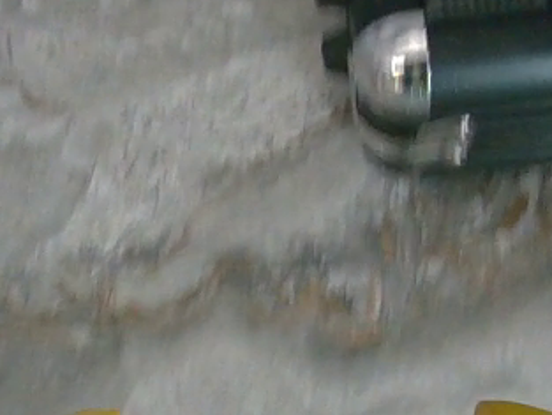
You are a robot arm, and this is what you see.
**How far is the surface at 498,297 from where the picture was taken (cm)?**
18.1 cm

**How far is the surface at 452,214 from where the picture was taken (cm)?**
19.0 cm

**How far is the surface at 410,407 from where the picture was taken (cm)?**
17.5 cm

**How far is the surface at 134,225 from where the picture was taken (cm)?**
20.3 cm

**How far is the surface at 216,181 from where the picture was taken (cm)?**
20.4 cm

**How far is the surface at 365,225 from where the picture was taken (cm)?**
19.3 cm

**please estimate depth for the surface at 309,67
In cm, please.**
21.2 cm

